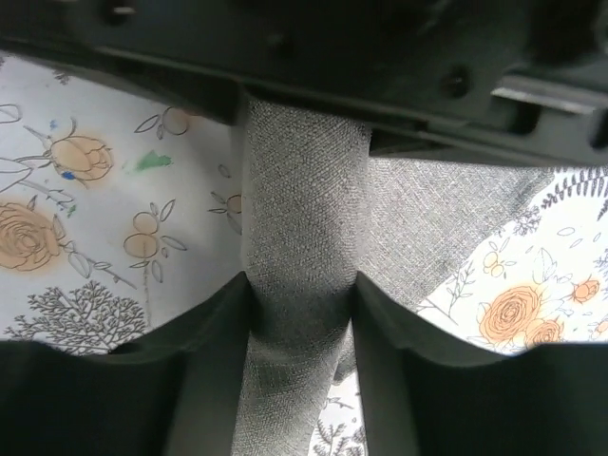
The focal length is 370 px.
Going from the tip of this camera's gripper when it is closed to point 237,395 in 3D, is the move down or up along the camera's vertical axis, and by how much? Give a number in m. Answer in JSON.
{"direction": "down", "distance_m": 0.033}

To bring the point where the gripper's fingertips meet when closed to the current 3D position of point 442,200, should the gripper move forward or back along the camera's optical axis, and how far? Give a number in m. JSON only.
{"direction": "forward", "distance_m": 0.029}

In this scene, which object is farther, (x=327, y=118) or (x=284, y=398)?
(x=284, y=398)

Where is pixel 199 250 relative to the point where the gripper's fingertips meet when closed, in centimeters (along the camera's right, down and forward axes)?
(-4.3, -1.2, 0.8)

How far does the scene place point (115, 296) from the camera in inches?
6.11

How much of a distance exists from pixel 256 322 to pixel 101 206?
0.239 feet

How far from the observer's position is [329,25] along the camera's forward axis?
0.041 m

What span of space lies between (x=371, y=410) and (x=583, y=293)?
0.208m

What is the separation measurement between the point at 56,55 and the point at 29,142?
83mm

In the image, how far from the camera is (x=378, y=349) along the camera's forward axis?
0.094 metres

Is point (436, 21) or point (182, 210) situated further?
point (182, 210)

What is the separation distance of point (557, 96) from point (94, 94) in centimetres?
13.2

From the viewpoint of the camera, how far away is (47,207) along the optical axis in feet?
0.443

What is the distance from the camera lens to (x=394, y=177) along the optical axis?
0.166 meters

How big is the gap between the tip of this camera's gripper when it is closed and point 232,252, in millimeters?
34

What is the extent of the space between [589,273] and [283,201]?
21.5 centimetres

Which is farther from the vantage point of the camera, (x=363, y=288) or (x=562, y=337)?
(x=562, y=337)

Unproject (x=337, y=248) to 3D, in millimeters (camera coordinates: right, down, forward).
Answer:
(12, 6, 130)

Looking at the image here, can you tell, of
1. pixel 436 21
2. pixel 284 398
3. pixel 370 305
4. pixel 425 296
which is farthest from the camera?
pixel 425 296

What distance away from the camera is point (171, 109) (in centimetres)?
13.2

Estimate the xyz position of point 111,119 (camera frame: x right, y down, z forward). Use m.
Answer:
(-0.067, -0.039, 0.129)

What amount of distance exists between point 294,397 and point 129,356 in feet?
0.334

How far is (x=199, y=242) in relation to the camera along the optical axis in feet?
0.510

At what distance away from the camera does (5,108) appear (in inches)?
4.72

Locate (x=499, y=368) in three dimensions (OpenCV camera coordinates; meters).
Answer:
(0.022, 0.015, 0.042)

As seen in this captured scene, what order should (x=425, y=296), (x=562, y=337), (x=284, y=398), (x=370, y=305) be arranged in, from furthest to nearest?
(x=562, y=337) → (x=425, y=296) → (x=284, y=398) → (x=370, y=305)

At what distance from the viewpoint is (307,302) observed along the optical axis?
135 mm
